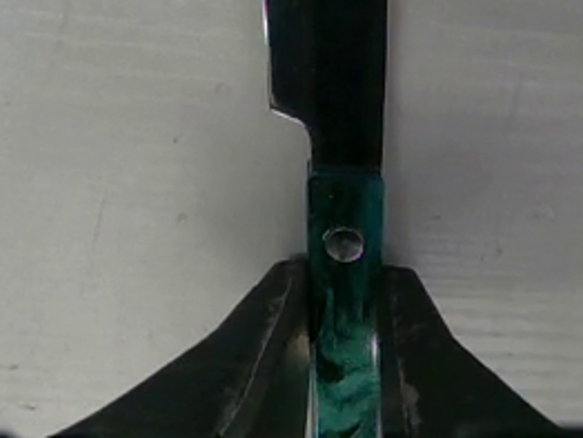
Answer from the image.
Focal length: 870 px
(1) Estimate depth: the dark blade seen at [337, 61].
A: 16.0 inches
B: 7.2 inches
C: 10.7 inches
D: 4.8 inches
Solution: D
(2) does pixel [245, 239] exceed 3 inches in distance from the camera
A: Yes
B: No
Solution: A
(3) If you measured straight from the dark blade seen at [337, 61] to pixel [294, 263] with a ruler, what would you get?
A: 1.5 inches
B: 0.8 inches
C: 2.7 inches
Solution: A
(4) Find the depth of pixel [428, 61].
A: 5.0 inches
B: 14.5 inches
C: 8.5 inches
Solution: A
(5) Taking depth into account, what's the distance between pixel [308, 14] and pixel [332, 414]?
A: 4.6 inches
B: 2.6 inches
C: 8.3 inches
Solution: B
